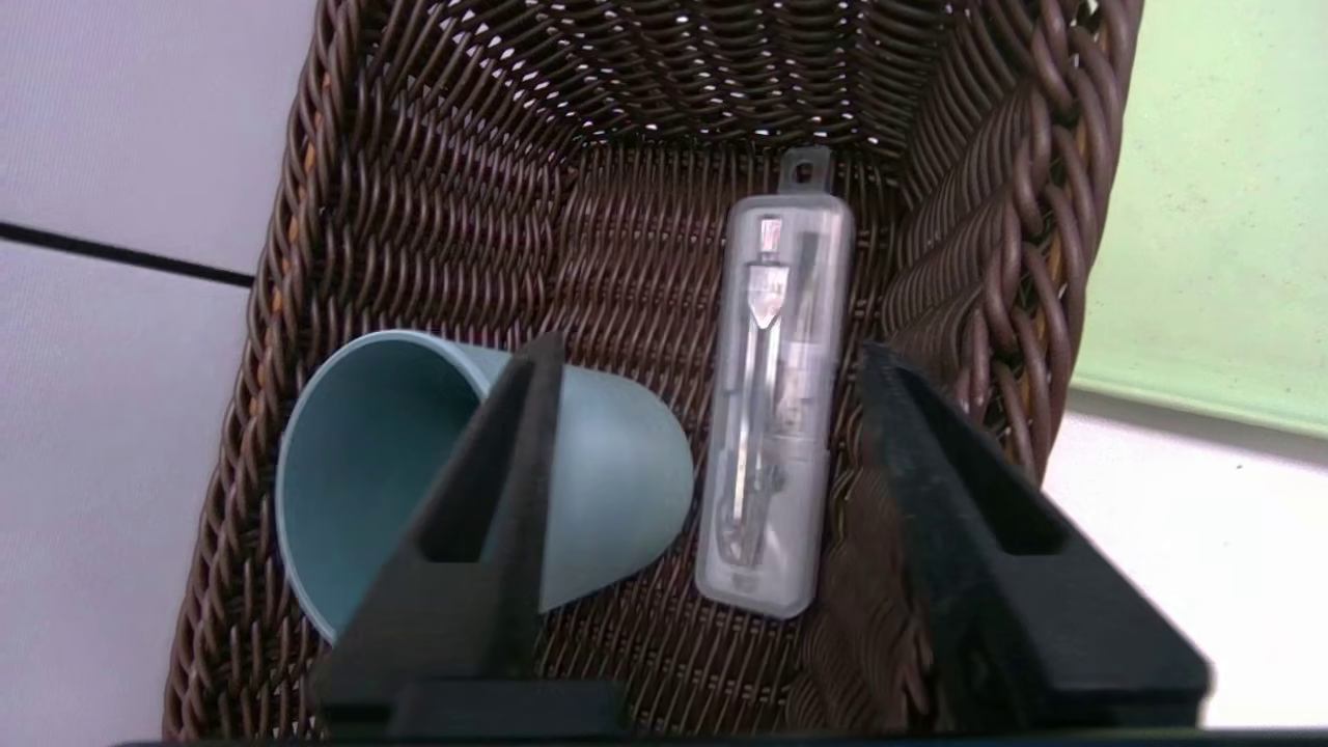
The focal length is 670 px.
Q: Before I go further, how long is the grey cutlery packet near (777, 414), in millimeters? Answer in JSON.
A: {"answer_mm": 154}
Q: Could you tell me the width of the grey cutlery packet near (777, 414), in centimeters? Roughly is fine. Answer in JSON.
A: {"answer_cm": 4}
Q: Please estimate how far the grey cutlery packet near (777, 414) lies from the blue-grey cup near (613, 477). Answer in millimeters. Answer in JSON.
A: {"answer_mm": 66}
